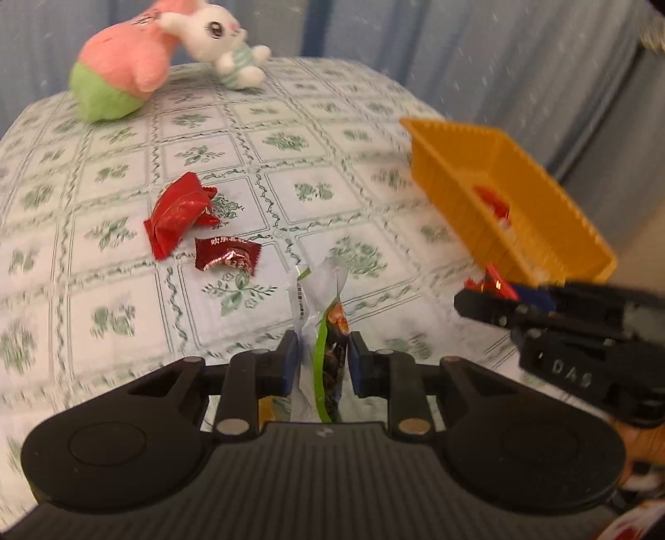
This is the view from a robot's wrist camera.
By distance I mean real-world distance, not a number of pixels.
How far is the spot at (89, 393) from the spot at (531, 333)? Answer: 260 mm
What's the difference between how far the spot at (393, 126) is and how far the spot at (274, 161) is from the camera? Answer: 112 mm
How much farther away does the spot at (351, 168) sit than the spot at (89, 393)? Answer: 191 mm
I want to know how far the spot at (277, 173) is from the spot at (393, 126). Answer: 227 mm
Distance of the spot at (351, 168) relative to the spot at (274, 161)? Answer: 87 mm
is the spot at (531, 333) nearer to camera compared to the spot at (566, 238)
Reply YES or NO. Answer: YES
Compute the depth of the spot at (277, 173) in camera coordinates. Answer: 310 mm
